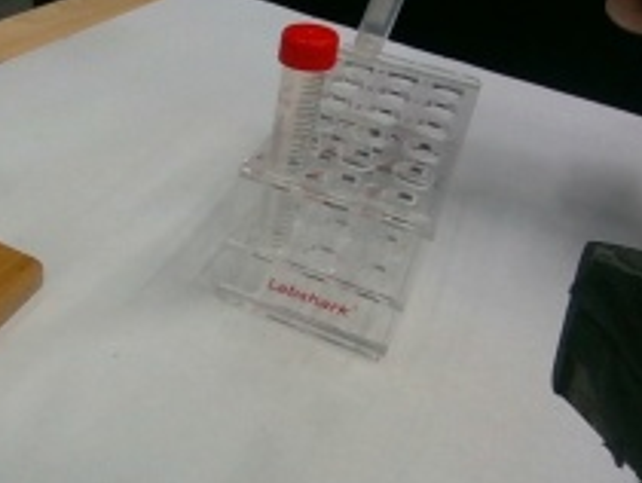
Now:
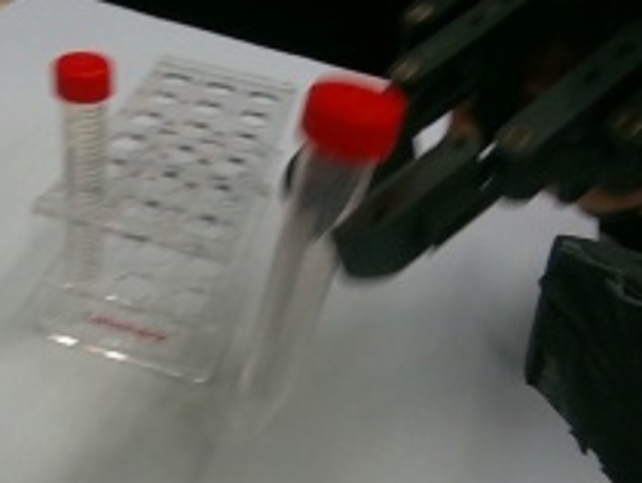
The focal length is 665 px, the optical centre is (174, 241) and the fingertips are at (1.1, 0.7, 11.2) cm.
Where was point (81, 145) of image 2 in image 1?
[293, 113]
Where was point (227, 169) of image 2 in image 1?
[417, 153]
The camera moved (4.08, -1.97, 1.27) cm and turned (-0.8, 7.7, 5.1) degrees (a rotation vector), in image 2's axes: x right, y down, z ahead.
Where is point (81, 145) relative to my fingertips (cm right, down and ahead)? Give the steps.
Same point in image 1: (293, 113)
Lens distortion: small
Without the rotation = (293, 113) rotated by (0.8, -7.7, -5.1) degrees = (191, 99)
Disparity in x = 191 - 81 = 110 px
Pixels from centre = 191 - 174 = 17 px
Depth = (focal length · move right - pixels from centre · move ahead) / disparity = (665 · 4.08 - 17 · 1.27) / 110 = (2713.2 - 21.59) / 110 = 2691.61 / 110 = 24.5 cm
Right of the camera = (x - centre x) · depth / focal length = (81 - 174) · 24.5 / 665 = -3.4 cm
Down from the camera = (y - centre y) · depth / focal length = (145 - 241) · 24.5 / 665 = -3.5 cm
From the fingertips = (right, down, depth) - fingertips = (-3.4, -3.5, 24.5) - (1.1, 0.7, 11.2) = (-4.5, -4.2, 13.3) cm
Would closing now pinch that exact spot? no
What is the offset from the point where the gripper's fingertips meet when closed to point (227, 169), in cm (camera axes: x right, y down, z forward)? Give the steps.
Same point in image 1: (417, 153)
Lens distortion: small
Without the rotation = (417, 153) rotated by (0.8, -7.7, -5.1) degrees = (312, 130)
Disparity in x = 312 - 227 = 85 px
Pixels from centre = 312 - 174 = 138 px
Depth = (focal length · move right - pixels from centre · move ahead) / disparity = (665 · 4.08 - 138 · 1.27) / 85 = (2713.2 - 175.26) / 85 = 2537.94 / 85 = 29.9 cm
Right of the camera = (x - centre x) · depth / focal length = (227 - 174) · 29.9 / 665 = 2.4 cm
Down from the camera = (y - centre y) · depth / focal length = (169 - 241) · 29.9 / 665 = -3.2 cm
From the fingertips = (right, down, depth) - fingertips = (2.4, -3.2, 29.9) - (1.1, 0.7, 11.2) = (1.3, -3.9, 18.7) cm
Would closing now pinch that exact spot? no
